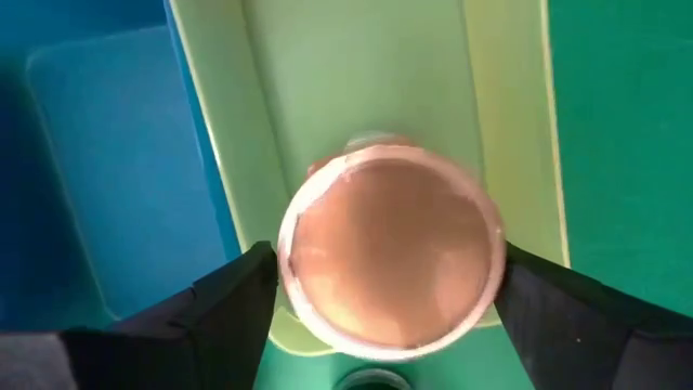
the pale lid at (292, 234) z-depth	97 mm
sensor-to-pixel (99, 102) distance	209 mm
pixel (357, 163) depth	97 mm
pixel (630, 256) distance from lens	219 mm
